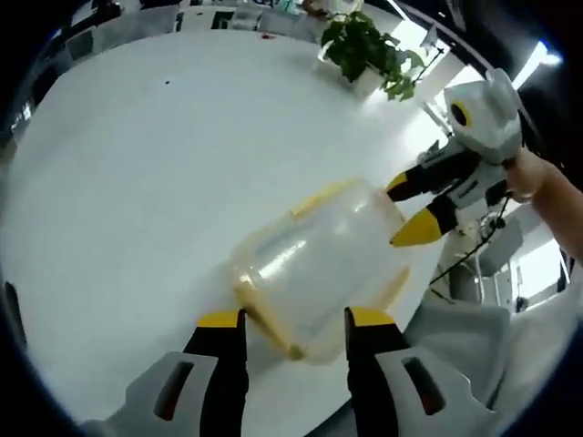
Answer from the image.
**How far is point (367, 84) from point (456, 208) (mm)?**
They're about 548 millimetres apart.

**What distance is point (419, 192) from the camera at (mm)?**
Roughly 192 millimetres from the viewpoint.

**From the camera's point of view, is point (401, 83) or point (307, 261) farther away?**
The more distant is point (401, 83).

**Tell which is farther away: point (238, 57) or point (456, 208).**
Point (238, 57) is the more distant one.

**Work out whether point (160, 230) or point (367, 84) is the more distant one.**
That would be point (367, 84).

